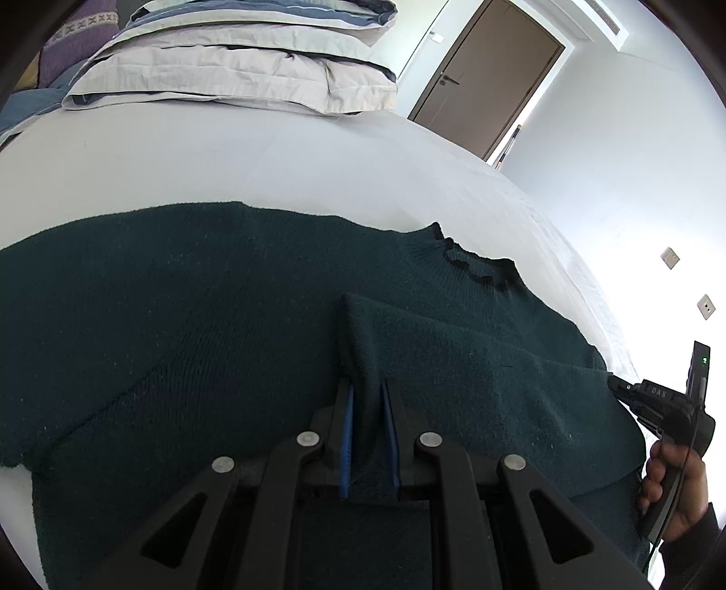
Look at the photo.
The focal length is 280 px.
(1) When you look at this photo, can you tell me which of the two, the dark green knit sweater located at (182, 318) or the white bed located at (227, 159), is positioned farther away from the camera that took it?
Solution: white bed
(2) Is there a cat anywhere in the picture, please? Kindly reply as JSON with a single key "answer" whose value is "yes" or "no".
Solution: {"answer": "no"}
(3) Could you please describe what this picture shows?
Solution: A black gripper is holding a fold of a dark green garment laid out on a white bed, while a hand-held black device grips the garment at the right.
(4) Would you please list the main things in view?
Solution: Green garment, white bed, folded bedding, door, wall sockets, black grippers, hand
